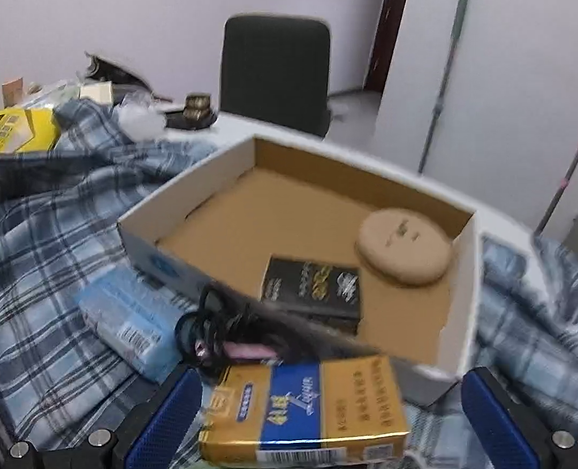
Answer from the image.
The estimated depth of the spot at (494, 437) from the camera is 6.6 cm.
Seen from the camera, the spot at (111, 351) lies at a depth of 17.6 cm.
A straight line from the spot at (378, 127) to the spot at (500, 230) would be 113.3 cm long.
